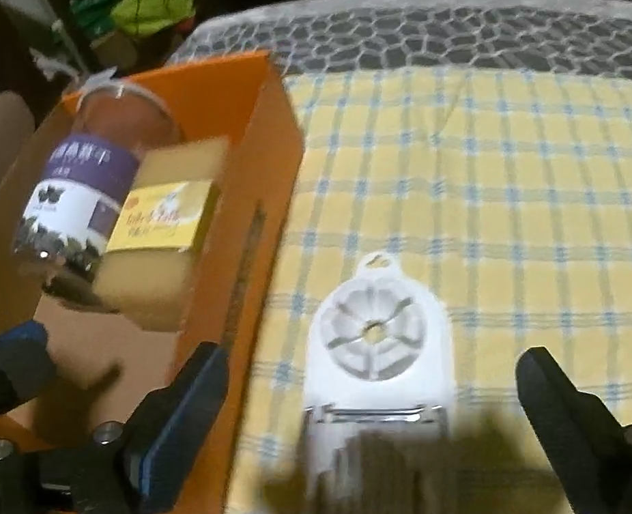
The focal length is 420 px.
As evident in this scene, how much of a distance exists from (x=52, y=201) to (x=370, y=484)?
25.8 centimetres

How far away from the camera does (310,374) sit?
0.776ft

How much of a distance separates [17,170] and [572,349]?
448 millimetres

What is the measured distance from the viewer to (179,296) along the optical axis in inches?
9.09

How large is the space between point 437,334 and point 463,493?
0.091 meters

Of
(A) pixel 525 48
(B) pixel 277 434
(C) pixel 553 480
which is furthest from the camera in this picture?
(A) pixel 525 48

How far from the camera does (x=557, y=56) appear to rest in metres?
0.332

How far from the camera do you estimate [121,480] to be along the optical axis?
68 millimetres

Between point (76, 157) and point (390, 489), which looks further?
point (76, 157)

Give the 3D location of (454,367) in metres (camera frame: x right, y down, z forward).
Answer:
(0.076, 0.063, 0.222)

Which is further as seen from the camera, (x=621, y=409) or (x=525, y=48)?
(x=525, y=48)

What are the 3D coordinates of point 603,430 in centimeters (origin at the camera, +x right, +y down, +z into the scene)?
(5.8, 3.8, 6.7)

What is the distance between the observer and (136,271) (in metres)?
0.240

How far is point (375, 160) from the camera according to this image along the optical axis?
31.2 centimetres

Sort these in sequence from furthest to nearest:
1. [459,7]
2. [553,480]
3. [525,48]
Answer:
[459,7]
[525,48]
[553,480]

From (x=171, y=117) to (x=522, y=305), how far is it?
302mm

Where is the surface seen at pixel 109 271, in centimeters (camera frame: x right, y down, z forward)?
(-13.3, 1.1, 24.7)

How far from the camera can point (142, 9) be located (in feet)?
3.447

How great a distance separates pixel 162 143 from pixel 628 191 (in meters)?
0.371

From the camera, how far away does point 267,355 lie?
25.4 centimetres

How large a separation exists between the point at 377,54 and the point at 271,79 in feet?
0.592

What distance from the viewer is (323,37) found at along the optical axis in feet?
1.416
